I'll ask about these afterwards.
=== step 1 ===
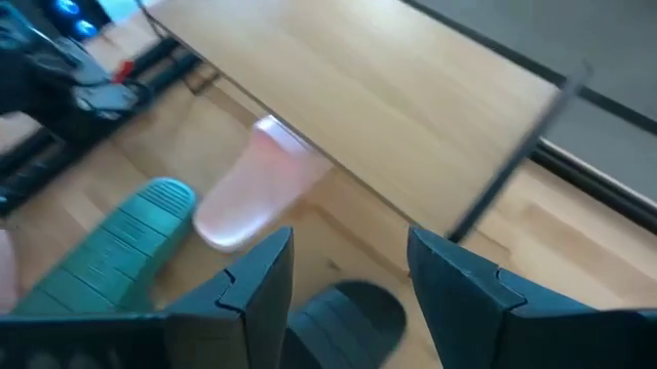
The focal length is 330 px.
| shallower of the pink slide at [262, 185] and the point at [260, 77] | the point at [260, 77] |
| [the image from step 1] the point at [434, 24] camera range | 34.8 centimeters |
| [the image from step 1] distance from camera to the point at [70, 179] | 45.3 centimeters |
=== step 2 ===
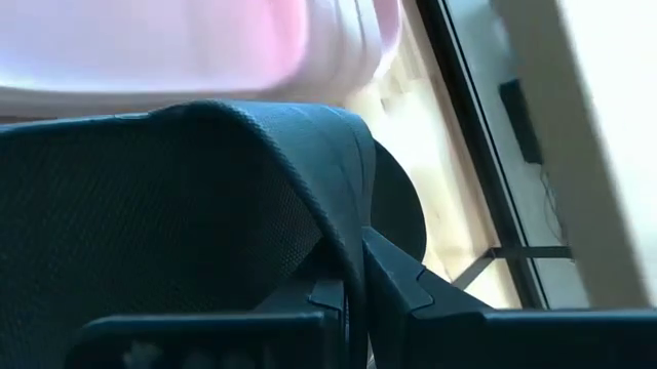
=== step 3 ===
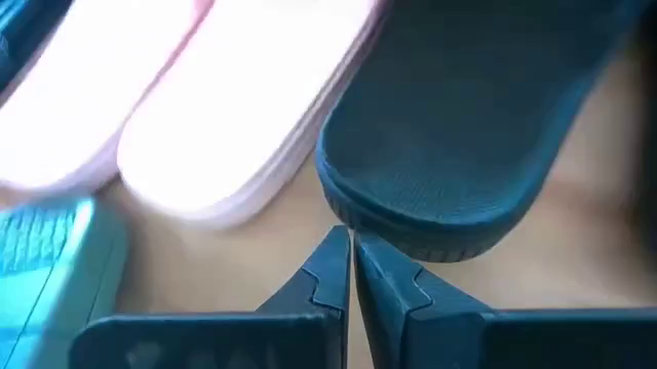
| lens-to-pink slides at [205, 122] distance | 15.3 centimeters |
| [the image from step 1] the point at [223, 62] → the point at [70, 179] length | 29.8 centimeters |
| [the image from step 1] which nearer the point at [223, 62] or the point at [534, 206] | the point at [223, 62] |
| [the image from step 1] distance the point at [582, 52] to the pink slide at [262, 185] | 201.5 centimeters |
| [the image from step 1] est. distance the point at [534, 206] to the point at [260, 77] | 36.5 centimeters |
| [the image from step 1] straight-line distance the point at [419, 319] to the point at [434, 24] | 31.9 centimeters |
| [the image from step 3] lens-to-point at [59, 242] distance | 13.1 centimeters |
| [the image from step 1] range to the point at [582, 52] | 170.4 centimeters |
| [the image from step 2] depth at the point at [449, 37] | 31.5 centimeters |
